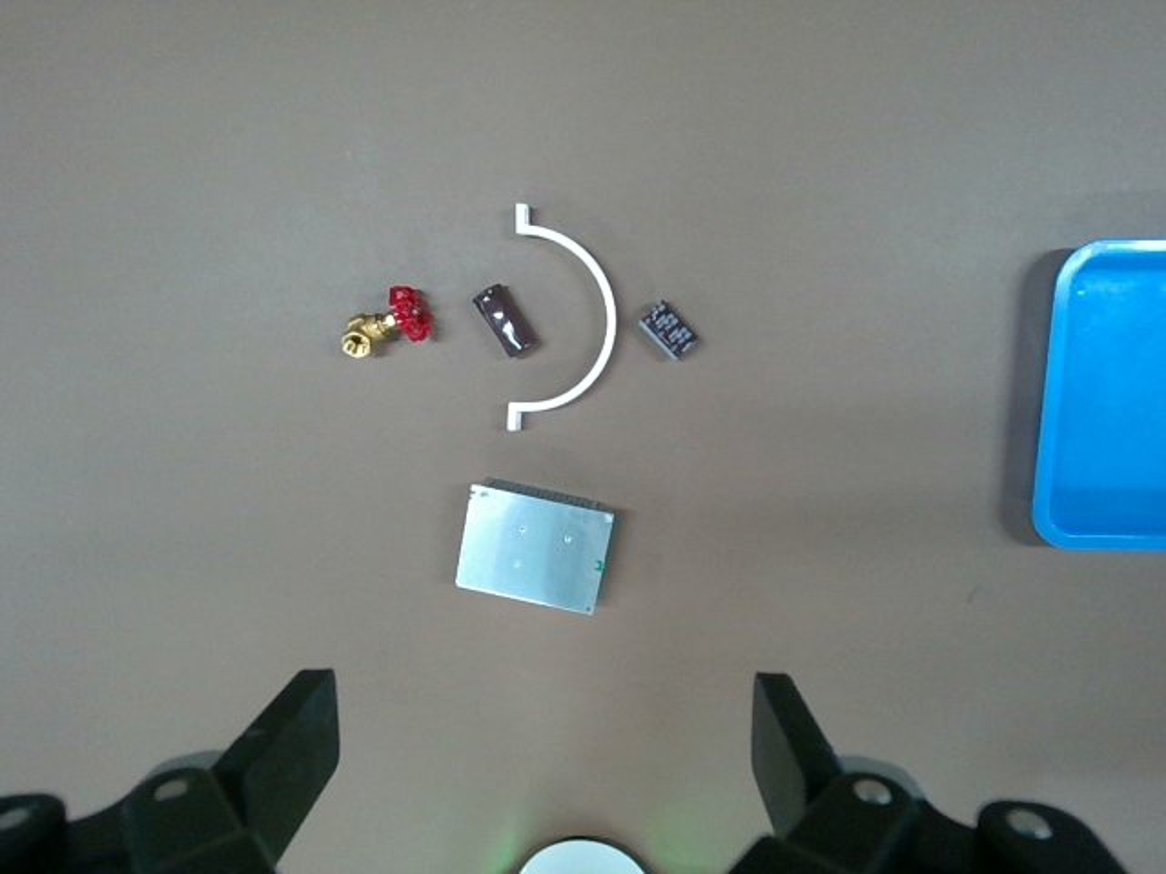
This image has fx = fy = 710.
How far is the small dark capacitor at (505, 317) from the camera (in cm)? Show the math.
Physical size ≈ 6.1 cm
Opposite edges: (487, 290), (526, 350)
Size in pixels = √((526 − 487)² + (350 − 290)²) = 72 px
Depth = focal length × physical size ÷ size in pixels = 710 × 6.1 ÷ 72 = 60.2 cm
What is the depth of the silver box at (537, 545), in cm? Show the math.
Physical size ≈ 13.0 cm
Opposite edges: (465, 530), (606, 560)
Size in pixels = √((606 − 465)² + (560 − 530)²) = 144 px
Depth = focal length × physical size ÷ size in pixels = 710 × 13.0 ÷ 144 = 64.1 cm
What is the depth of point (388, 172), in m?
0.63
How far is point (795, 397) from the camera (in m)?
0.64
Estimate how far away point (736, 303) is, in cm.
62.7
